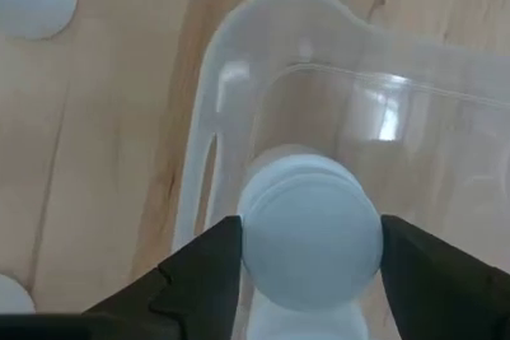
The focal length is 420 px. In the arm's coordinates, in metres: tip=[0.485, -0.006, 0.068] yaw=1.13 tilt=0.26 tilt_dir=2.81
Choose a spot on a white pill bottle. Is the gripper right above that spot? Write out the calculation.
White pill bottle: at (307, 228)
Where the gripper would land: (309, 232)
Error right in the image ≈ -0.001 m
Error up in the image ≈ 0.003 m
Image right, in the arm's axes = (cos(yaw), sin(yaw)) = (cos(1.13), sin(1.13)) = (0.427, 0.904)
Image up, in the arm's axes = (-sin(yaw), cos(yaw)) = (-0.904, 0.427)
Move = error right × image right + error up × image up = -0.001 × (0.427, 0.904) + 0.003 × (-0.904, 0.427) = (-0.003, 0.000) m
Target = tip + move = (0.485, -0.006) + (-0.003, 0.000) = (0.482, -0.006) m
Distance to move = √((-0.003)² + 0.000²) = 0.003 m
Lined up (within 0.02 m)? 0.003 < 0.02, so yes
